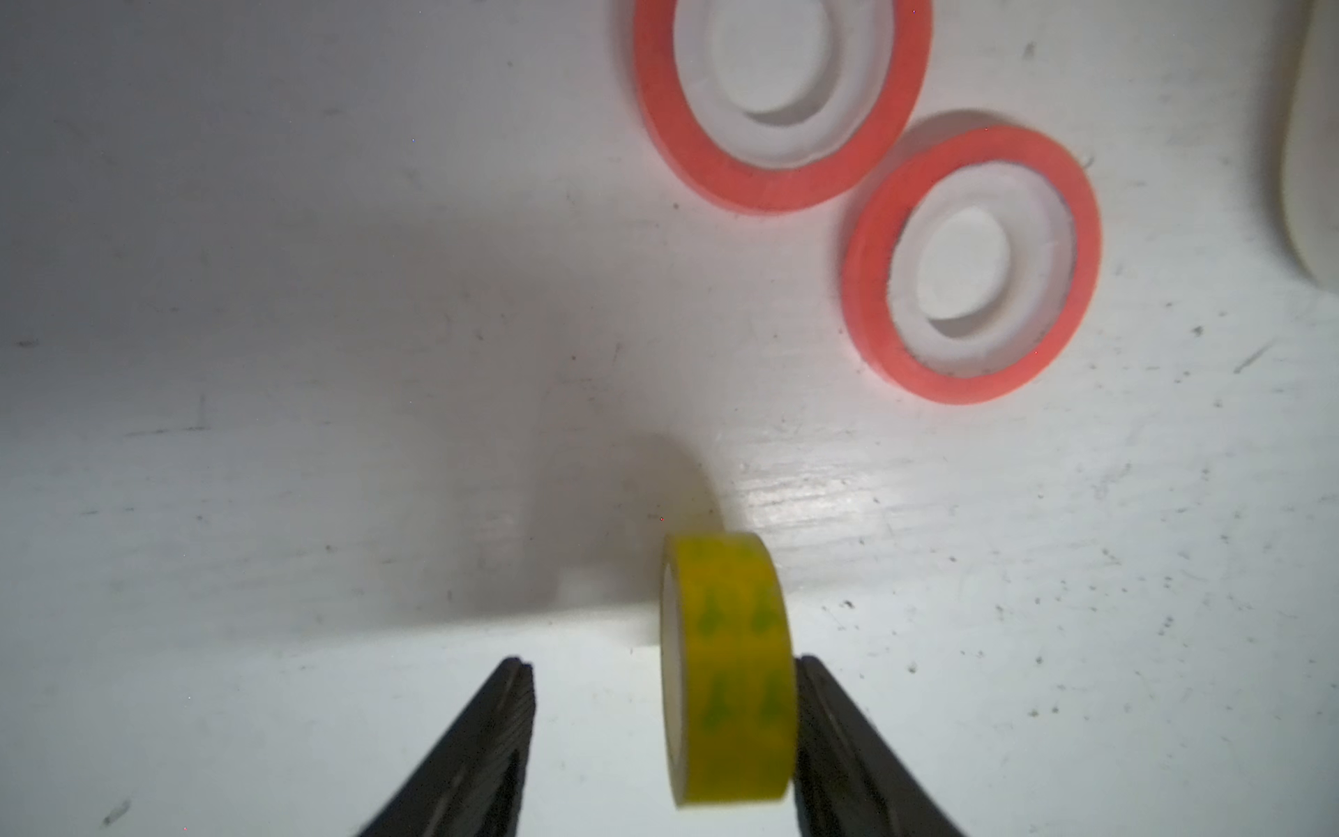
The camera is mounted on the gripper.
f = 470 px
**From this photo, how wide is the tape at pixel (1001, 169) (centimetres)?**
5.2cm

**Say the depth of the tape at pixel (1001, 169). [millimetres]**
93mm

